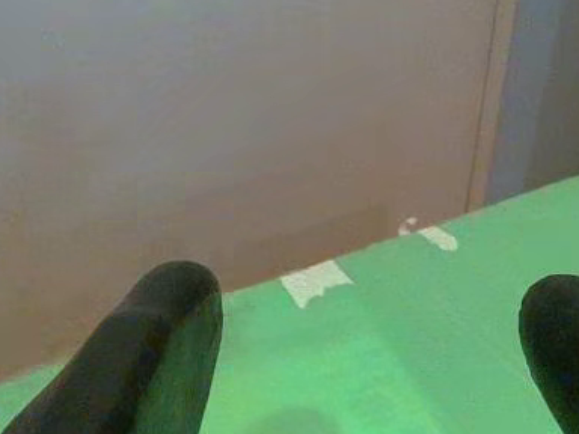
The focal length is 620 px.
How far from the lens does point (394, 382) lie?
14.14 inches

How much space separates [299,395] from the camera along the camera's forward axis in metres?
0.356

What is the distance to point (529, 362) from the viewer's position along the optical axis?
3.88 inches

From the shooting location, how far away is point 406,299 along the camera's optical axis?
0.422 meters

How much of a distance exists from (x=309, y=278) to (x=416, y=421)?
0.142 metres

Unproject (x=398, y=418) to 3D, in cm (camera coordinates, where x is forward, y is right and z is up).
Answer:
(33.8, 6.2, -11.4)

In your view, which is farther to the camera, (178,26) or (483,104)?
(483,104)

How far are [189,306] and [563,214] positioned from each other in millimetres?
483

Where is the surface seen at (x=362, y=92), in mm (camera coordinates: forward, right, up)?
(862, 103, 172)

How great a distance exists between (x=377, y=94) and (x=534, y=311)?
805mm

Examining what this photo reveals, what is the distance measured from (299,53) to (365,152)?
192 mm

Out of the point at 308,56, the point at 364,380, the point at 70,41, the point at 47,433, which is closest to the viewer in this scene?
the point at 47,433

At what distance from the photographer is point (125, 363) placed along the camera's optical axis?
0.070m

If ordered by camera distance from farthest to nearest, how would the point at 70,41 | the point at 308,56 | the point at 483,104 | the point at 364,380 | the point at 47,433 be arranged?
the point at 483,104 → the point at 308,56 → the point at 70,41 → the point at 364,380 → the point at 47,433

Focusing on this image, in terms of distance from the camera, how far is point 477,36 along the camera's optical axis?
35.54 inches

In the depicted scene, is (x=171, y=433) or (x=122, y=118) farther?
(x=122, y=118)

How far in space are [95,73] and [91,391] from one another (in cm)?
67.9

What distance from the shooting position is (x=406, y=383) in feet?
1.176

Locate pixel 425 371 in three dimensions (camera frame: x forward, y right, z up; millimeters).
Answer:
(365, 83, -94)

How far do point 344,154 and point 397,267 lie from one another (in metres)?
0.463

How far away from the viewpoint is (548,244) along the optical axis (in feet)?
1.539

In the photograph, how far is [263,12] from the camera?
2.449 feet

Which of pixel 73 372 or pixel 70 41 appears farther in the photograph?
pixel 70 41
